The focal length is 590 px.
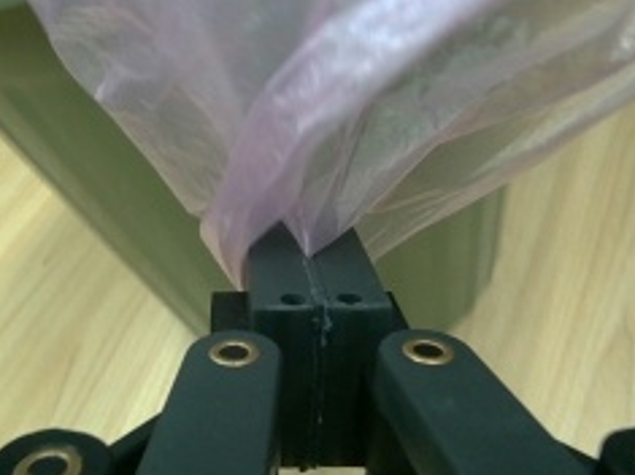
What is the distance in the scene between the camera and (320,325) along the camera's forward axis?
85 mm

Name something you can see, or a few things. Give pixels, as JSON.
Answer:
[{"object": "bin wall", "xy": [122, 217]}]

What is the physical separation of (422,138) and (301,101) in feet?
0.074

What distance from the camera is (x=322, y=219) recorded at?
0.105 meters

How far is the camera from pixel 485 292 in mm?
259

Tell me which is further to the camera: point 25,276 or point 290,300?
point 25,276

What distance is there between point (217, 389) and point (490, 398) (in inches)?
1.22

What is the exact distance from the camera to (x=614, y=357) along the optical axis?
0.229 meters

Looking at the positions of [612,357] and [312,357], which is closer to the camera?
[312,357]

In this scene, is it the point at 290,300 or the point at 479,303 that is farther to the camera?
the point at 479,303

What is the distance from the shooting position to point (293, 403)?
0.087 meters

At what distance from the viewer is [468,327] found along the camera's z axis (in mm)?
249

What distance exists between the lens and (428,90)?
10.3cm

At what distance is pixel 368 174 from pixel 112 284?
244 mm

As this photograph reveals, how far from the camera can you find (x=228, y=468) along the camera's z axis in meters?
0.055

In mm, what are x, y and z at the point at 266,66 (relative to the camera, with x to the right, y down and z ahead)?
(-9, -29, 99)

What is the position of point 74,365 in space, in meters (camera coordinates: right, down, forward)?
(-0.122, 0.064, 0.281)
